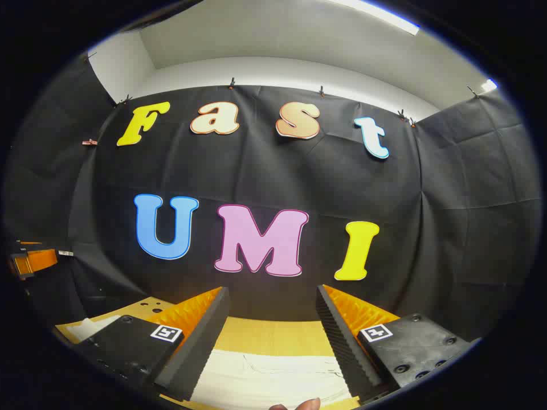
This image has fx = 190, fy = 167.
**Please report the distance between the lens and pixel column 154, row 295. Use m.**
I'd say 0.662 m.

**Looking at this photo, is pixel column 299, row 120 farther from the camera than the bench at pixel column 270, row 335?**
yes

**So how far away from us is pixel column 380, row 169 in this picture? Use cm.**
The depth is 78.6 cm.

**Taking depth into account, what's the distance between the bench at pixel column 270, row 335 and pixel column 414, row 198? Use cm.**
That's roughly 105.4 cm.

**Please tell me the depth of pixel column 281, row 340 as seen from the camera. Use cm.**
Depth: 55.4 cm.

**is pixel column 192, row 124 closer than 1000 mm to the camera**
yes

